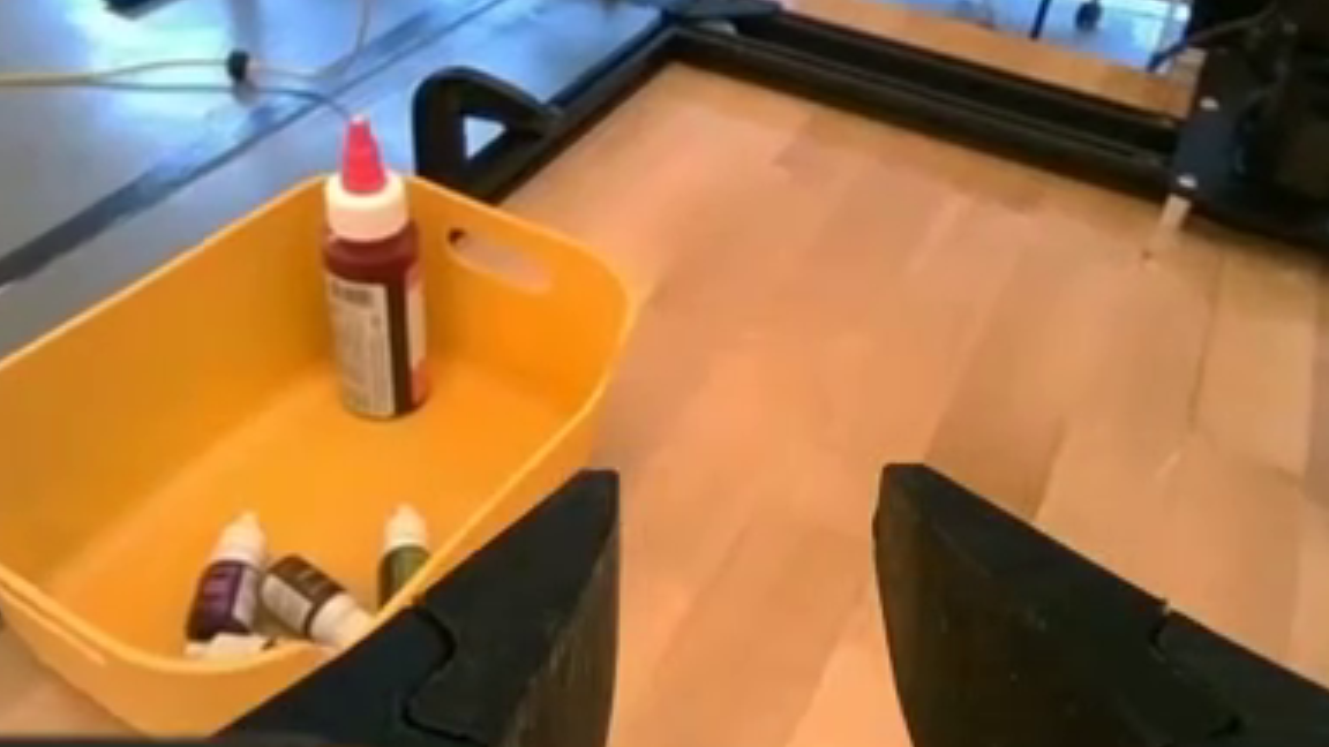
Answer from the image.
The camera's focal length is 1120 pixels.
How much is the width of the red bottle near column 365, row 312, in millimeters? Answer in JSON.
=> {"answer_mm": 34}
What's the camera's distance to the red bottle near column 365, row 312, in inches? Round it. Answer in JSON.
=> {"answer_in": 16}
